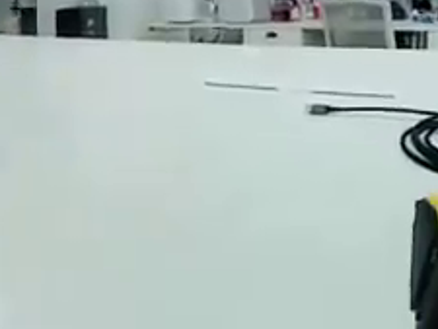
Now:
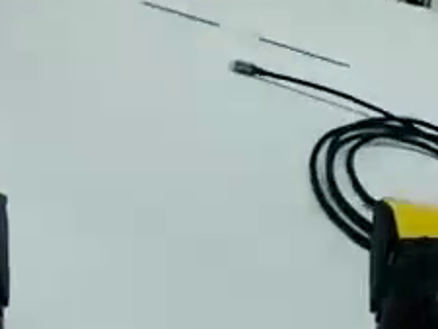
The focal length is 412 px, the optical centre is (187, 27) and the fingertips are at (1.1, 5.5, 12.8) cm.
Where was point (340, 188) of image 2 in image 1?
[432, 157]
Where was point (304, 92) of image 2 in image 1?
[374, 115]
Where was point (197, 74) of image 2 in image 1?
[274, 127]
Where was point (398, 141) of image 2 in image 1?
out of view
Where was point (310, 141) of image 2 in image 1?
[394, 144]
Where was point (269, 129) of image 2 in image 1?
[355, 152]
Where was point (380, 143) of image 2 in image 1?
out of view
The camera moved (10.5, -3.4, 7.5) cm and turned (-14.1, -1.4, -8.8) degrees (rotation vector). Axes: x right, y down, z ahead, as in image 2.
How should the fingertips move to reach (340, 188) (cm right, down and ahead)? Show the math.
Match in image 1: (432, 157)
Lens distortion: too large to triangulate
Depth by eye ≈ 22.7 cm
Right of the camera ≈ 9.4 cm
Down from the camera ≈ 10.0 cm
From the fingertips = (right, down, depth) − fingertips = (9.4, 10.0, 22.7) − (1.1, 5.5, 12.8) = (8.3, 4.5, 9.9) cm
Between the fingers? no
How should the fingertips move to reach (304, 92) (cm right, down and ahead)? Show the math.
Match in image 1: (374, 115)
Lens distortion: too large to triangulate
Depth by eye ≈ 36.4 cm
Right of the camera ≈ 10.8 cm
Down from the camera ≈ 6.0 cm
From the fingertips = (right, down, depth) − fingertips = (10.8, 6.0, 36.4) − (1.1, 5.5, 12.8) = (9.7, 0.5, 23.6) cm
Between the fingers? no
